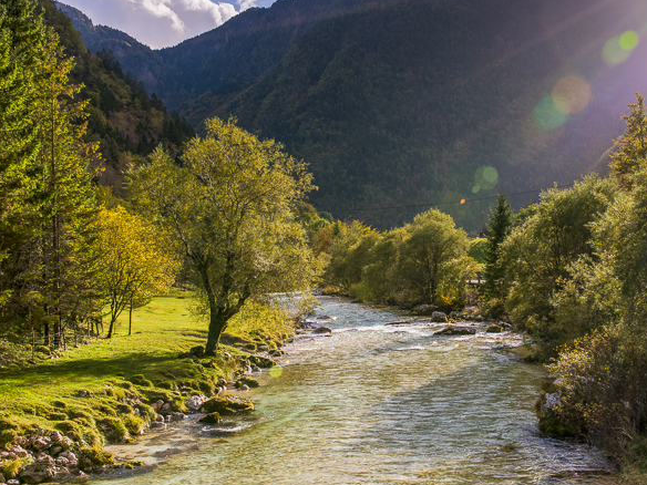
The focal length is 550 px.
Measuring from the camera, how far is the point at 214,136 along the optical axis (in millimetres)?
34517

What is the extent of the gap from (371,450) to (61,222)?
817 inches

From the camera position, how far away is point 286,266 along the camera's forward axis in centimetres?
3147

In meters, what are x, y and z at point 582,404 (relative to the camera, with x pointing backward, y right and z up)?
(-18.21, 9.18, -5.76)

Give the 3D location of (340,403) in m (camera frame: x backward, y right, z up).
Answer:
(-25.83, 0.91, -7.64)

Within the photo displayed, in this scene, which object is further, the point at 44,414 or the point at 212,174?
the point at 212,174

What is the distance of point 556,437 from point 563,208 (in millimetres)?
25217

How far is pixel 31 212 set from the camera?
2669 cm

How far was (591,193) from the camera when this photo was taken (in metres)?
39.6

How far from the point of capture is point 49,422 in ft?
65.6

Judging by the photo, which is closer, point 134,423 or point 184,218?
point 134,423

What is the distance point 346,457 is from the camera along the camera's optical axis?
725 inches

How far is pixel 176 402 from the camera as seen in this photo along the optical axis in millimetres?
25561

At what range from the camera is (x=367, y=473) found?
55.5ft

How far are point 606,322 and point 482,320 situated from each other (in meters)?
36.2

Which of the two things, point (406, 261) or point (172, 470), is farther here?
point (406, 261)

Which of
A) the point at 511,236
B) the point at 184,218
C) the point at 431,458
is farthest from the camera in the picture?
the point at 511,236

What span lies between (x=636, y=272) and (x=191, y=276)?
23.5 m

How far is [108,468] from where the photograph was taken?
1829 centimetres

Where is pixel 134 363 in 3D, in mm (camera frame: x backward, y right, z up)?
(-29828, -9593, -6316)

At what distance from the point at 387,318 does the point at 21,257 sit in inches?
1753

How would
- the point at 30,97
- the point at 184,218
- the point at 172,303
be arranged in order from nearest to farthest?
the point at 30,97, the point at 184,218, the point at 172,303

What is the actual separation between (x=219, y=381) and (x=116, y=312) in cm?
1201
